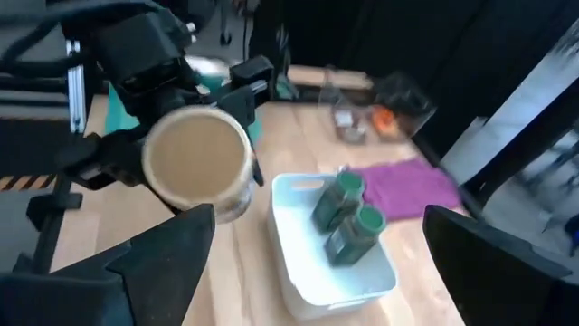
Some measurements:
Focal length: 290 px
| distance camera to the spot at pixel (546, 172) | 2.56 m. |
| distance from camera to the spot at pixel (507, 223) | 1.95 m. |
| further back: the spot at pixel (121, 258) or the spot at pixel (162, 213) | The spot at pixel (162, 213). |
